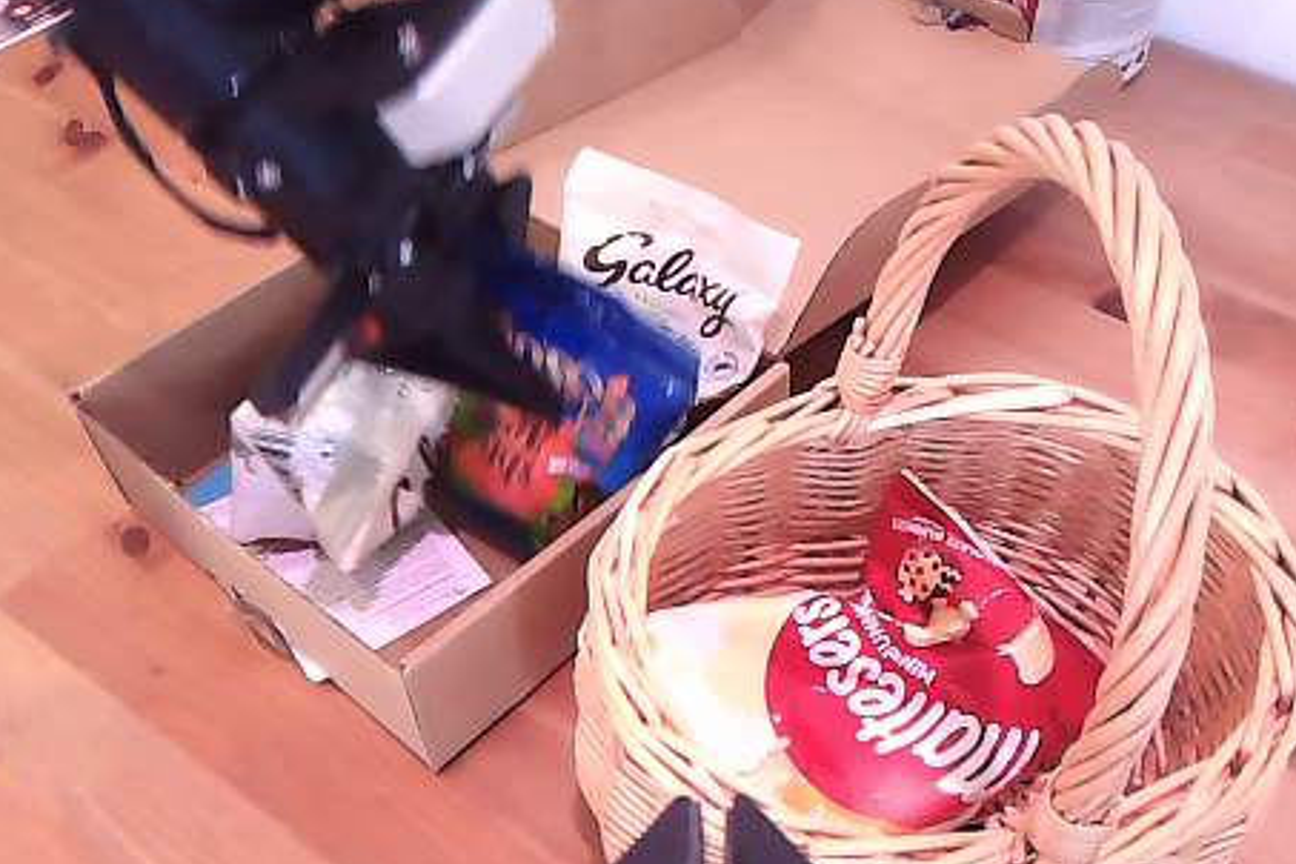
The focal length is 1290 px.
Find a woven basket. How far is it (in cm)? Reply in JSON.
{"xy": [1160, 556], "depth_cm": 26.7}
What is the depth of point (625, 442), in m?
0.471
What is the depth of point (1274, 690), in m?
0.365
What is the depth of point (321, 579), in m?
0.525
